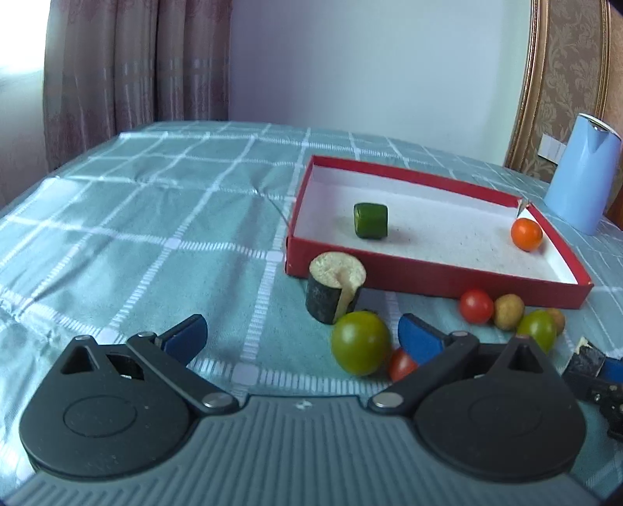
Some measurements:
how wide would u say the green round fruit at pixel <360, 336> is
Options: 0.03 m | 0.02 m
Answer: 0.03 m
Which is nearer to us in this shot, the red-rimmed white tray at pixel <448, 243> or the green round fruit at pixel <360, 336>?
Options: the red-rimmed white tray | the green round fruit
Answer: the green round fruit
